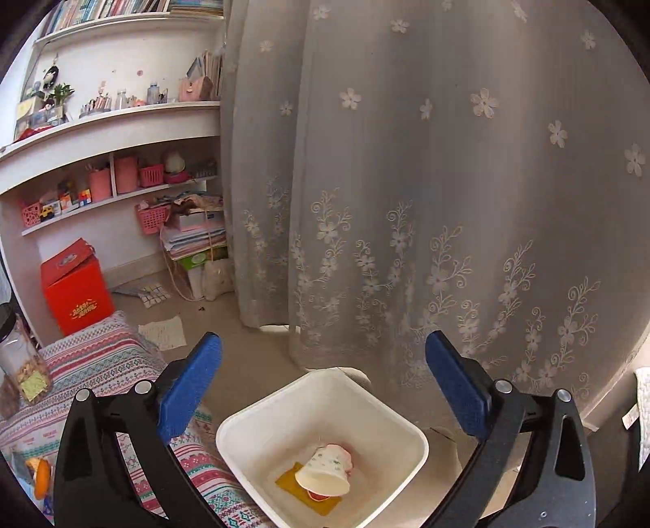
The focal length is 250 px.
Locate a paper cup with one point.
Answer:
(325, 471)

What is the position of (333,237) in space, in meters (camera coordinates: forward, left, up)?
(0.473, -0.015, 0.053)

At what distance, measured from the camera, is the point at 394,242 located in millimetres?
462

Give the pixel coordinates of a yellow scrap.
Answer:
[293,483]

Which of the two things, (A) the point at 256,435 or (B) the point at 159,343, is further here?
(B) the point at 159,343

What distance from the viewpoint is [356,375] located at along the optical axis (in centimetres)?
66.2

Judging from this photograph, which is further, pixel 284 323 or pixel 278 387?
pixel 284 323

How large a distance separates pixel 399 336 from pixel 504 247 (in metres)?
0.248

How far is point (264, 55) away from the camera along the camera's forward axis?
438 millimetres

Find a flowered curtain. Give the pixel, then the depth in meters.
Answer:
(427,183), 0.342 meters

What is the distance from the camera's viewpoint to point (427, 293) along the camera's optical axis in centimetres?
35.4

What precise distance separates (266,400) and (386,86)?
0.533 meters

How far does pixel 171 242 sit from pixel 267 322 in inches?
17.42

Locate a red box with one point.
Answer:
(77, 284)

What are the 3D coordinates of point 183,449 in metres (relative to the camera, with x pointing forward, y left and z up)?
(0.218, 0.184, -0.238)

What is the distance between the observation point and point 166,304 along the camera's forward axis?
877 millimetres

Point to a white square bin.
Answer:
[325,443]

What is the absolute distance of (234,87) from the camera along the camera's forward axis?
541mm

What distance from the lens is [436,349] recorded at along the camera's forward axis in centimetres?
9.5

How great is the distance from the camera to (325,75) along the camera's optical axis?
1.140ft

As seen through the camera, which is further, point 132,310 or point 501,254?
point 132,310

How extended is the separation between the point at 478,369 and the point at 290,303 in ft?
1.778
